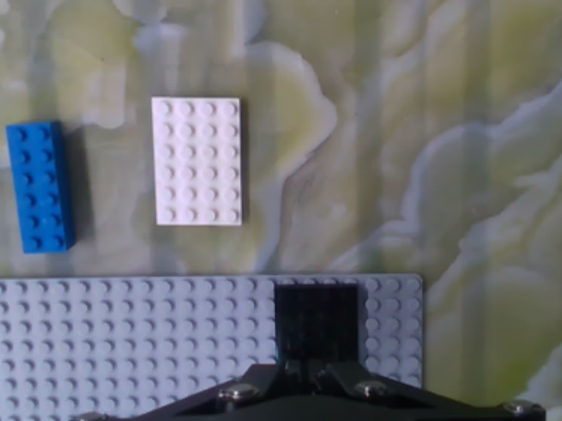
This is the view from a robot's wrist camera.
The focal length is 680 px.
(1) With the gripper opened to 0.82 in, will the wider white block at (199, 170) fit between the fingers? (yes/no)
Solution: no
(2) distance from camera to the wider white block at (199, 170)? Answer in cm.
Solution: The wider white block at (199, 170) appears at a camera distance of 25.2 cm.
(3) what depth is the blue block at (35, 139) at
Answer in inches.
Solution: The z-distance from the camera to the blue block at (35, 139) is 9.5 in.
